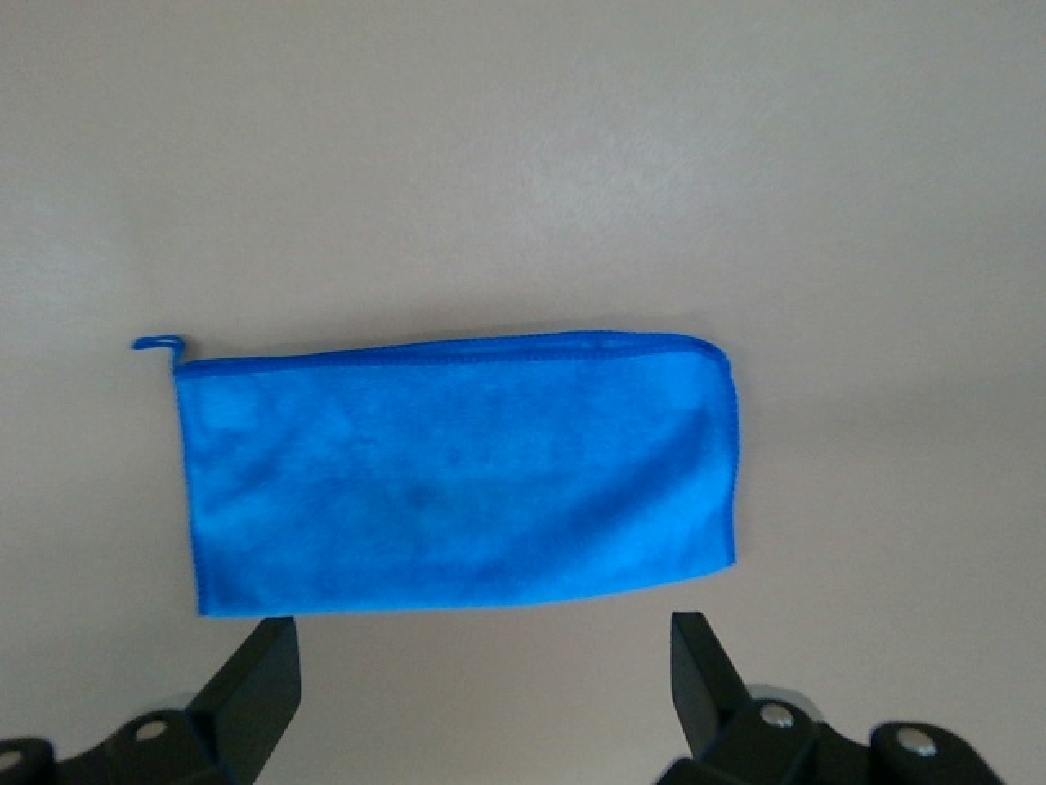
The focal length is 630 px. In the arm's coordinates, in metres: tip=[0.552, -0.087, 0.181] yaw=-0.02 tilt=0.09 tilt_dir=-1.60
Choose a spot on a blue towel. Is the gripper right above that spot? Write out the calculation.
Blue towel: at (520, 470)
Where the gripper would land: (503, 438)
Gap right in the picture ≈ 0.009 m
Gap up in the picture ≈ -0.018 m
Picture right, in the arm's axes = (cos(yaw), sin(yaw)) = (cos(-0.02), sin(-0.02)) = (1.000, -0.020)
Picture up, in the arm's axes = (-sin(yaw), cos(yaw)) = (0.020, 1.000)
Move = gap right * picture right + gap up * picture up = 0.009 * (1.000, -0.020) + (-0.018) * (0.020, 1.000) = (0.009, -0.018) m
New position = tip + move = (0.552, -0.087) + (0.009, -0.018) = (0.561, -0.105) m
Distance to move = sqrt(0.009^2 + (-0.018)^2) = 0.02012 m
Lined up (within 0.02 m)? 0.02012 >= 0.02, so no
